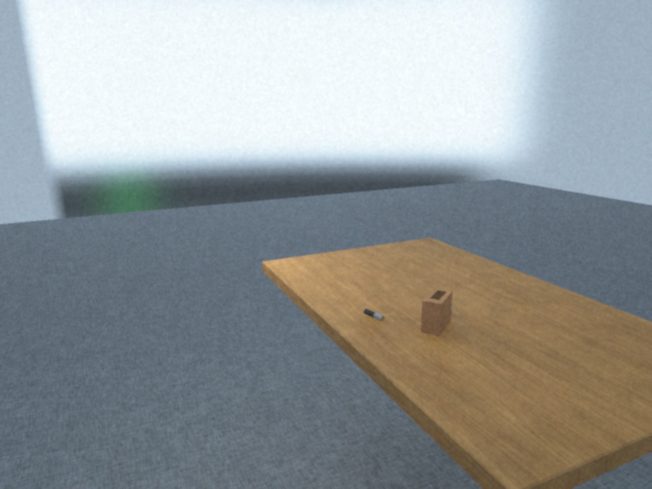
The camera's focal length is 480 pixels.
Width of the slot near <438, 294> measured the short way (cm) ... 1.6 cm
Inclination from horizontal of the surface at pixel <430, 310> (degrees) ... 90 deg
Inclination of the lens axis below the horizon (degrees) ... 16 deg
